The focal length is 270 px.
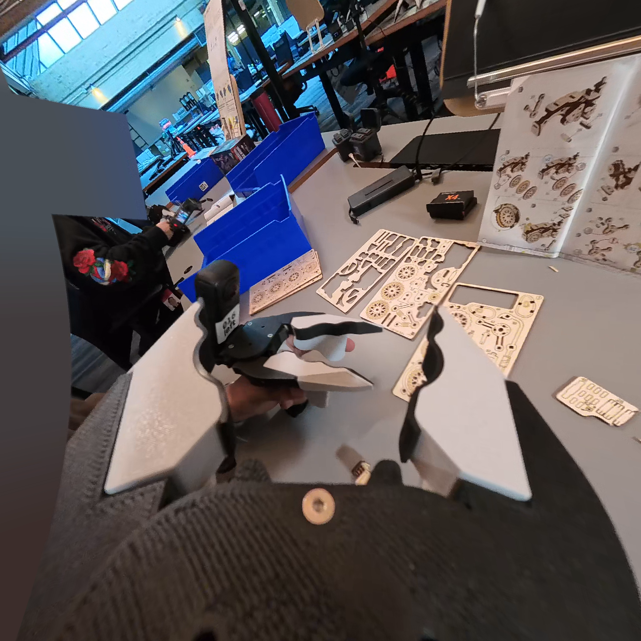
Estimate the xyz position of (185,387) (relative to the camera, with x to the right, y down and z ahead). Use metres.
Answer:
(-0.040, 0.020, 0.079)

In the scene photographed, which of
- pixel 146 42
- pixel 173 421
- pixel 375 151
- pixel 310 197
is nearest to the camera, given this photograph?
pixel 173 421

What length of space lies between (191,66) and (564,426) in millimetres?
6880

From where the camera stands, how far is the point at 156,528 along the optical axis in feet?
0.15

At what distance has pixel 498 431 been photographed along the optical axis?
0.221 ft

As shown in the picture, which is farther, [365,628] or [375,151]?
[375,151]

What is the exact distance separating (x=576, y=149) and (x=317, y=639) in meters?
0.36

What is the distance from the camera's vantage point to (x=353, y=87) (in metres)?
2.97

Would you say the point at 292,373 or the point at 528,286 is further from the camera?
the point at 528,286

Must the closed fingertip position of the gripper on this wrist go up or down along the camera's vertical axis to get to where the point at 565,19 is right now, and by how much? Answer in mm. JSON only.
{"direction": "up", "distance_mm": 242}

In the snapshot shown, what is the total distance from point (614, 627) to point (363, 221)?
0.55 metres

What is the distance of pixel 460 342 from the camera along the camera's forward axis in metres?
0.10

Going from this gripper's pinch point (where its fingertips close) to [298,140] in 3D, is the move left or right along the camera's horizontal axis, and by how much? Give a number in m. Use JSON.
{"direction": "left", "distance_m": 0.067}

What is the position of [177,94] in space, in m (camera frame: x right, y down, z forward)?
(-2.590, -4.073, 4.857)

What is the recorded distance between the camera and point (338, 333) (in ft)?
0.96

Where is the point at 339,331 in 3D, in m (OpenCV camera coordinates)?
(0.021, 0.011, 0.290)

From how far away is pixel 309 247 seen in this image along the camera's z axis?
1.820 ft

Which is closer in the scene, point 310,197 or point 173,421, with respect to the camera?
point 173,421

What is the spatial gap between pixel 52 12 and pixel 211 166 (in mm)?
5672

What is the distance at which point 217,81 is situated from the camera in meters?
1.10

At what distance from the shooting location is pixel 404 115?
96.82 inches

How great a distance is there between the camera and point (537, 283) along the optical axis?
294 millimetres

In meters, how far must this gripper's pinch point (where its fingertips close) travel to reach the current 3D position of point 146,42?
6.92

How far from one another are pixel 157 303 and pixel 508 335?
45.90 inches

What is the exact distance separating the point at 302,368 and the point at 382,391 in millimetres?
117

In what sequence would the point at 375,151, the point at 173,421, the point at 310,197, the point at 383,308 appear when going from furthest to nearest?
1. the point at 310,197
2. the point at 375,151
3. the point at 383,308
4. the point at 173,421

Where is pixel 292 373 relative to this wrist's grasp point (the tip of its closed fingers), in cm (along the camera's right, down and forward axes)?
(-2.5, 6.1, 8.7)
